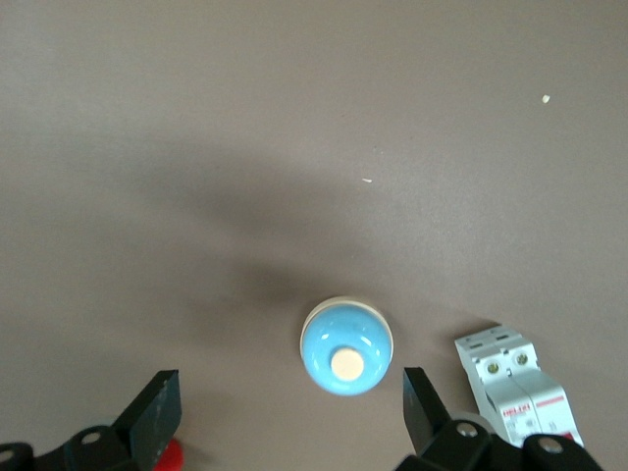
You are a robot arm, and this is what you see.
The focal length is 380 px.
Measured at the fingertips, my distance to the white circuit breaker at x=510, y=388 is 13.2 cm.
